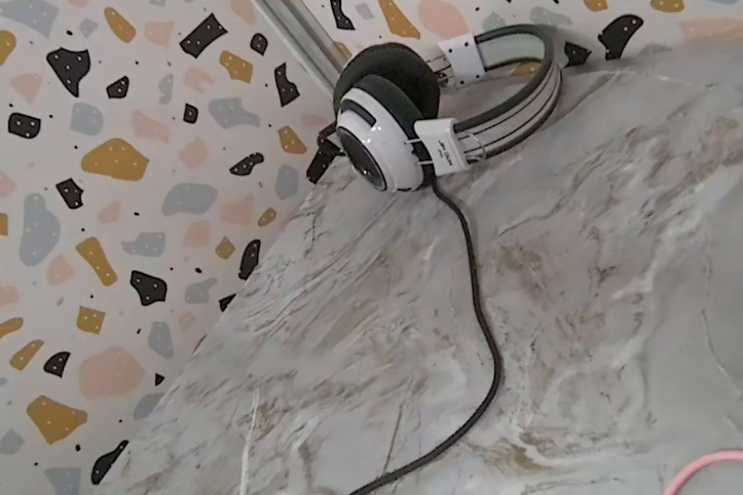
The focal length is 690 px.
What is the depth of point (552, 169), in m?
0.528
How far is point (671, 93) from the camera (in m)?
0.497
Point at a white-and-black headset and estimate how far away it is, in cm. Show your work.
Location: (391, 135)
Opposite edges: (328, 126), (559, 93)
Size in pixels = √((559 − 328)² + (126 − 93)²) = 233 px
True size ≈ 19.7 cm
Distance = focal length × true size ÷ size in pixels = 690 × 19.7 ÷ 233 = 58.3 cm
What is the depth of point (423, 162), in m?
0.588
